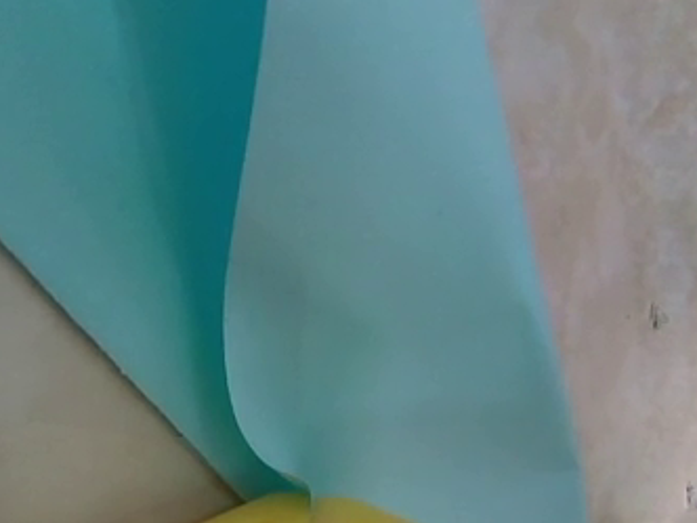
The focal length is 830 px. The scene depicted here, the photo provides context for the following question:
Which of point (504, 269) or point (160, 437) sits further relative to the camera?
point (504, 269)

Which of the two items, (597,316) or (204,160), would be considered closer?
(204,160)

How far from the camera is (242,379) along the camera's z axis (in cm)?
9.4

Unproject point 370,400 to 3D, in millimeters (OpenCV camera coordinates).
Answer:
(3, 18, 112)

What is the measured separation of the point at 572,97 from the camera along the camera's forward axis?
0.156m

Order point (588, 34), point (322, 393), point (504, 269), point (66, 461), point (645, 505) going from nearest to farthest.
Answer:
point (66, 461), point (322, 393), point (504, 269), point (588, 34), point (645, 505)

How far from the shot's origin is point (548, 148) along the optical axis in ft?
0.491

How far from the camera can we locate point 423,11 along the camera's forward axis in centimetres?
11.5

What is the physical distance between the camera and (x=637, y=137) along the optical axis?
7.14 inches

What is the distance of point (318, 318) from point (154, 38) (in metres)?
0.040

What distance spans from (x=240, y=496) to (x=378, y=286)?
0.033m

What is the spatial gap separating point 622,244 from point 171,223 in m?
0.120

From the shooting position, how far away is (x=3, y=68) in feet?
0.229

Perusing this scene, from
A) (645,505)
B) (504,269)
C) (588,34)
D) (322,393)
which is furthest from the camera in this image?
(645,505)

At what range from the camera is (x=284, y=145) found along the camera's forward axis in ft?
0.318

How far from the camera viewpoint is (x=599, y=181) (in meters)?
0.167

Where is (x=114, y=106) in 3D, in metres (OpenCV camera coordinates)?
(-0.023, -0.015, 0.078)

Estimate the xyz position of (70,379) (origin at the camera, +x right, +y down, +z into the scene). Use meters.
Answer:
(-0.026, 0.011, 0.077)

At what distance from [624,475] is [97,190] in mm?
145

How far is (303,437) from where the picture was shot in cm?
10.2

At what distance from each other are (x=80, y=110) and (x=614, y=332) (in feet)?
0.431

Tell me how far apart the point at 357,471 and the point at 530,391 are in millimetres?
45

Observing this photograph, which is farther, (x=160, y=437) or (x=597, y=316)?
(x=597, y=316)
